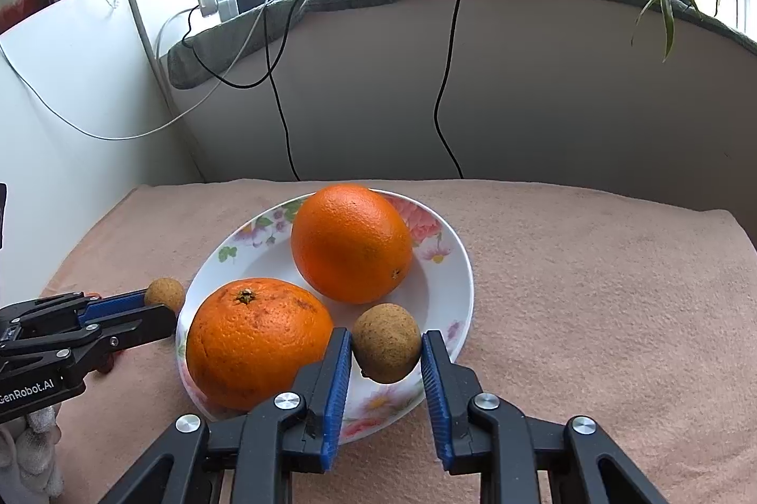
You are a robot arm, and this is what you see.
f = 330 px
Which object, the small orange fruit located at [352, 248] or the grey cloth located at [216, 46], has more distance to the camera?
the grey cloth
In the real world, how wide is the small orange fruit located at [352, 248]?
6.1 centimetres
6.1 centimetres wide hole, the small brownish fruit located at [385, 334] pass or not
yes
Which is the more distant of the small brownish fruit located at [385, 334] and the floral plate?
the floral plate
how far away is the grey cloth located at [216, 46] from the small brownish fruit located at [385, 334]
49.0 centimetres
